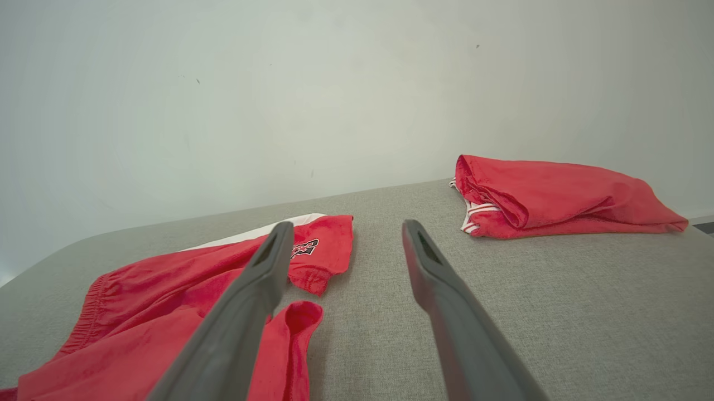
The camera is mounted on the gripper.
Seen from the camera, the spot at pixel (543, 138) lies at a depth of 58.3 cm.
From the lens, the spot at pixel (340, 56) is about 53.5 cm away.
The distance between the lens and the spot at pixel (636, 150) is 57.9 cm.
